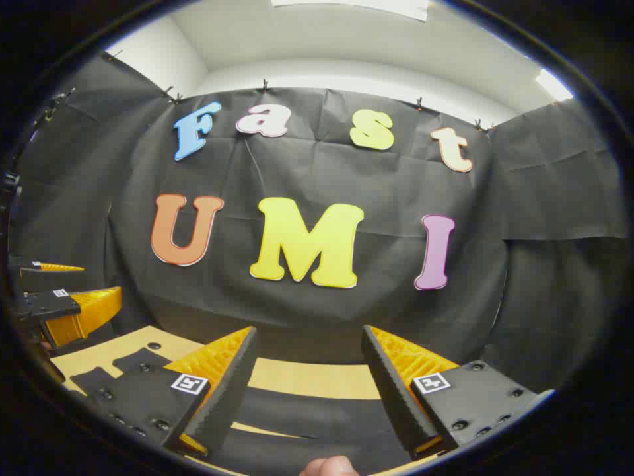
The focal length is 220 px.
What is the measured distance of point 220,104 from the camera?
2.192ft

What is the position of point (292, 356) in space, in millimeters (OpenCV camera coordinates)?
(-82, 461, 617)

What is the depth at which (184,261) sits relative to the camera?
60.9 cm

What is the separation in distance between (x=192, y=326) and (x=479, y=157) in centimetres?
148.7

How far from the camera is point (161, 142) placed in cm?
59.9

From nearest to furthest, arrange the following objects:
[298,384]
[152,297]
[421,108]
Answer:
[298,384] → [152,297] → [421,108]

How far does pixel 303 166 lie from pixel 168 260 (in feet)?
1.95

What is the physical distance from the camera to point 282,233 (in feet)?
2.10

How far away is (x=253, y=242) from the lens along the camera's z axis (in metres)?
0.64

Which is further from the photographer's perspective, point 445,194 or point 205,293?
point 445,194

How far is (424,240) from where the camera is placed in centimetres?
66.1

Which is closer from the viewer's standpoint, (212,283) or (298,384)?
(298,384)

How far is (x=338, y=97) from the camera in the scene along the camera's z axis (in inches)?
29.21

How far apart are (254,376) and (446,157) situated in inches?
46.41

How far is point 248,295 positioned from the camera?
0.61 m

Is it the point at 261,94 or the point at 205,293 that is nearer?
the point at 205,293

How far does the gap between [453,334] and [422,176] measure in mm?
726

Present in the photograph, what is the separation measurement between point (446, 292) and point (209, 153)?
1.05 m

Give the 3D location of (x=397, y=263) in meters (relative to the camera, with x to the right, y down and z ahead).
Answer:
(0.260, 0.092, 0.646)

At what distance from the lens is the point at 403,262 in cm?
64.8

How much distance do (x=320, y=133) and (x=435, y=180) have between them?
486 millimetres

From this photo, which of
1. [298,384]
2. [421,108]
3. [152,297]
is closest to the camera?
[298,384]

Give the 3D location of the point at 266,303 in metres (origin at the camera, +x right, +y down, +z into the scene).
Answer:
(-0.156, 0.231, 0.614)
